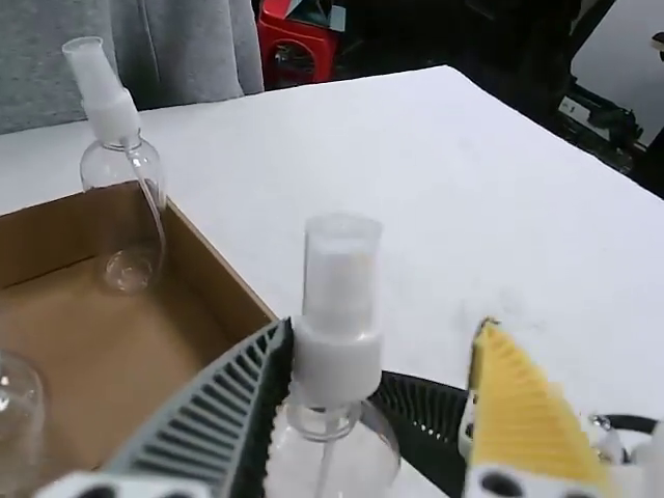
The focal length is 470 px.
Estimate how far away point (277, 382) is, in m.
0.109
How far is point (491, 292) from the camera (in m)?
0.399
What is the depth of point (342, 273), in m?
0.109
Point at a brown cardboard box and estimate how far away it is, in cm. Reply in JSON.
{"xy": [111, 355], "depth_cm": 28.9}
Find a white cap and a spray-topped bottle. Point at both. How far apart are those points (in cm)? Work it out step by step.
White cap: at (111, 113), depth ≈ 24.4 cm
Spray-topped bottle: at (120, 165), depth ≈ 26.4 cm
Offset in the image plane ≈ 2.4 cm
Depth offset = 26.4 - 24.4 = 2.0 cm
Straight-line distance = sqrt(offset in the image plane^2 + depth offset^2) = sqrt(2.4^2 + 2.0^2) = 3.1 cm
